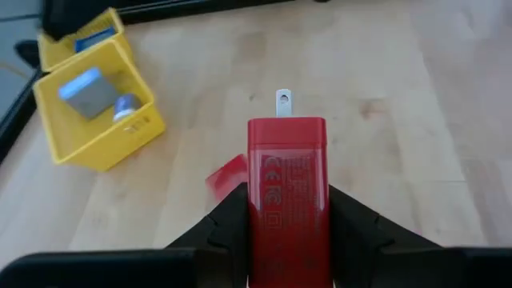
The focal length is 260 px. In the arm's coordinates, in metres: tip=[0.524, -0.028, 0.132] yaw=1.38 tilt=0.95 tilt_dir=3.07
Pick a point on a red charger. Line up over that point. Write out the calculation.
Red charger: at (289, 188)
Going straight down, the gripper lands at: (282, 191)
Error right in the picture ≈ 0.004 m
Error up in the picture ≈ -0.009 m
Picture right, in the arm's axes = (cos(yaw), sin(yaw)) = (cos(1.38), sin(1.38)) = (0.190, 0.982)
Picture up, in the arm's axes = (-sin(yaw), cos(yaw)) = (-0.982, 0.190)
Move = error right × picture right + error up × picture up = 0.004 × (0.190, 0.982) + (-0.009) × (-0.982, 0.190) = (0.010, 0.002) m
Goal = tip + move = (0.524, -0.028) + (0.010, 0.002) = (0.534, -0.026) m
Distance to move = √(0.010² + 0.002²) = 0.010 m
Lined up already (within 0.02 m)? 0.010 < 0.02, so yes
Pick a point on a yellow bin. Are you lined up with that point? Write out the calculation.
Yellow bin: at (91, 143)
Going straight down, the gripper lands at: (282, 191)
Error right in the picture ≈ -0.189 m
Error up in the picture ≈ 0.098 m
Picture right, in the arm's axes = (cos(yaw), sin(yaw)) = (cos(1.38), sin(1.38)) = (0.190, 0.982)
Picture up, in the arm's axes = (-sin(yaw), cos(yaw)) = (-0.982, 0.190)
Move = error right × picture right + error up × picture up = -0.189 × (0.190, 0.982) + 0.098 × (-0.982, 0.190) = (-0.132, -0.167) m
Goal = tip + move = (0.524, -0.028) + (-0.132, -0.167) = (0.392, -0.195) m
Distance to move = √((-0.132)² + (-0.167)²) = 0.213 m
Lined up (within 0.02 m)? 0.213 ≥ 0.02, so no
